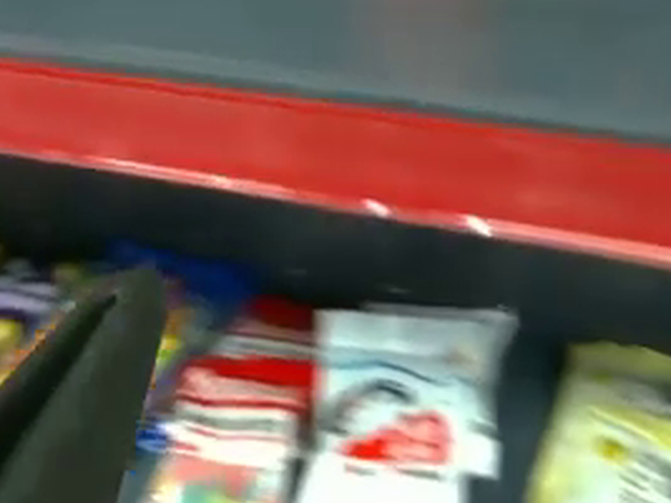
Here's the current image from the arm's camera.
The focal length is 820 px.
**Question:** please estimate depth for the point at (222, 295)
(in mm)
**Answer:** Somewhere near 831 mm.

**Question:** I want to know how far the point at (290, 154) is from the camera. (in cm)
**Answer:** Looks like 32 cm.

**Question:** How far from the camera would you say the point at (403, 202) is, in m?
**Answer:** Close to 0.31 m.

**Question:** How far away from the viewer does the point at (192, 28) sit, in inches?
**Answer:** Roughly 15 in from the viewpoint.

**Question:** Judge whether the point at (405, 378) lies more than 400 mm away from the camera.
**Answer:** Yes.

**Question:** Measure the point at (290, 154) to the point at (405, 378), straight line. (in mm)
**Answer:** It comes to 403 mm.

